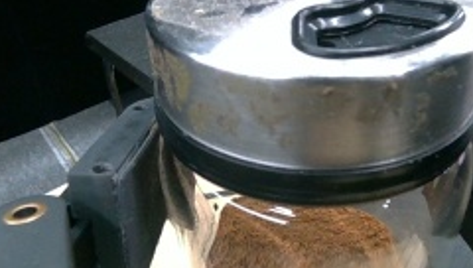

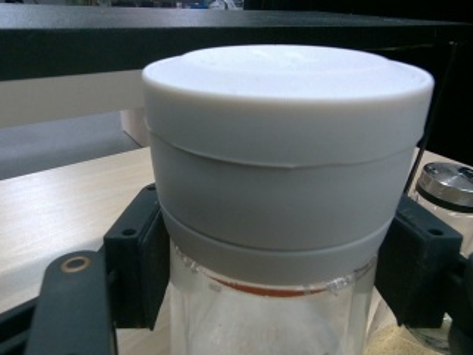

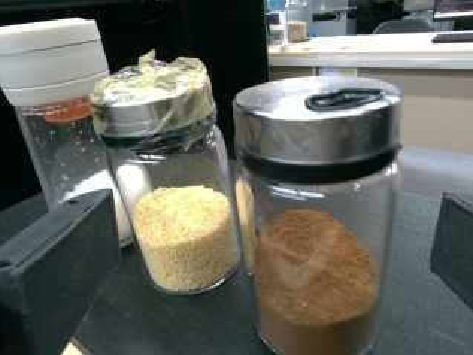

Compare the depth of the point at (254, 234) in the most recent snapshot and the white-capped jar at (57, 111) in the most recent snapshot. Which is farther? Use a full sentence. Of the point at (254, 234) in the most recent snapshot and the white-capped jar at (57, 111) in the most recent snapshot, the more distant from the viewpoint is the white-capped jar at (57, 111) in the most recent snapshot.
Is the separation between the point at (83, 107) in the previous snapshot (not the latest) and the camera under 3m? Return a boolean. True
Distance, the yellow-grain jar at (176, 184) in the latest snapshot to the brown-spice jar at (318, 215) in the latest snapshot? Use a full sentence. The direct distance between the yellow-grain jar at (176, 184) in the latest snapshot and the brown-spice jar at (318, 215) in the latest snapshot works out to 0.07m.
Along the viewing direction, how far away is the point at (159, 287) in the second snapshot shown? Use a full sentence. The point at (159, 287) in the second snapshot shown appears at a camera distance of 0.08m.
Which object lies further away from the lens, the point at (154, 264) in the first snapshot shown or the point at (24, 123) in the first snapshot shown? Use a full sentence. Of the point at (154, 264) in the first snapshot shown and the point at (24, 123) in the first snapshot shown, the more distant from the viewpoint is the point at (24, 123) in the first snapshot shown.
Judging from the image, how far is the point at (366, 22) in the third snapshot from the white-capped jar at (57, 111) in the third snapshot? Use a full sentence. The distance from the point at (366, 22) in the third snapshot to the white-capped jar at (57, 111) in the third snapshot is 5.35m.
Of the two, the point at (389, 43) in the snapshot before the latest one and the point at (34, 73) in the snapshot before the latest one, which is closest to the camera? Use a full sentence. Looking at the point at (389, 43) in the snapshot before the latest one and the point at (34, 73) in the snapshot before the latest one, the camera sits closer to the point at (34, 73) in the snapshot before the latest one.
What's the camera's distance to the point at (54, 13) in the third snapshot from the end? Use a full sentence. The point at (54, 13) in the third snapshot from the end appears at a camera distance of 1.25m.
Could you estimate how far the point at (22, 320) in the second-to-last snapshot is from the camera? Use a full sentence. The camera depth at the point at (22, 320) in the second-to-last snapshot is 0.06m.
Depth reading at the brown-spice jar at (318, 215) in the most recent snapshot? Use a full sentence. From the lens, the brown-spice jar at (318, 215) in the most recent snapshot is about 0.10m away.
